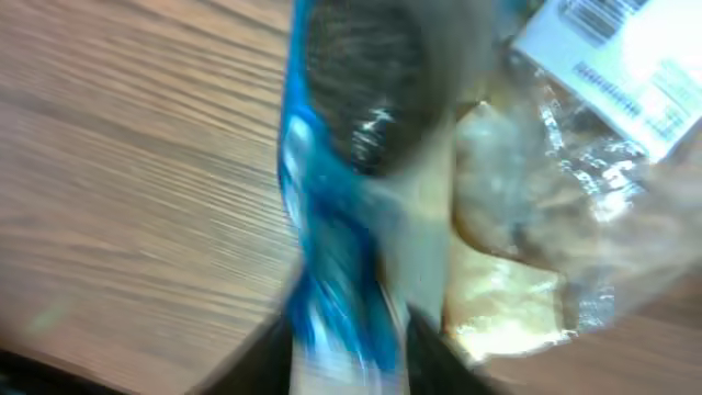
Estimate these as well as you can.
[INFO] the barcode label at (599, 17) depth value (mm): 79
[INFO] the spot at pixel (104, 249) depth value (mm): 237
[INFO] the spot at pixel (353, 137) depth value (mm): 139
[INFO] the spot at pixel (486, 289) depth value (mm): 162
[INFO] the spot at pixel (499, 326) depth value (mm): 169
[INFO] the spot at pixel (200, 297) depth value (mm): 241
